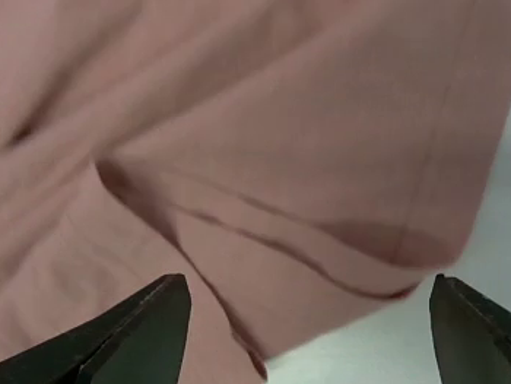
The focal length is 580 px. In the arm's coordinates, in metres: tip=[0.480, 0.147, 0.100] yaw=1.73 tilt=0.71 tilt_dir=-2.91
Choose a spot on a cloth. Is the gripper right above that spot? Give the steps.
Cloth: pixel (228, 75)
Spot straight below the gripper: (322, 227)
Error right in the picture: about -0.037 m
Error up in the picture: about 0.062 m
Picture right, in the arm's axes = (cos(yaw), sin(yaw)) = (cos(1.73), sin(1.73)) = (-0.159, 0.987)
Picture up, in the arm's axes = (-sin(yaw), cos(yaw)) = (-0.987, -0.159)
Move = error right * picture right + error up * picture up = -0.037 * (-0.159, 0.987) + 0.062 * (-0.987, -0.159) = (-0.055, -0.046) m
Goal = tip + move = (0.480, 0.147) + (-0.055, -0.046) = (0.425, 0.101) m
Length of the move = sqrt((-0.055)^2 + (-0.046)^2) = 0.072 m
Lined up (within 0.02 m)? 0.072 >= 0.02, so no
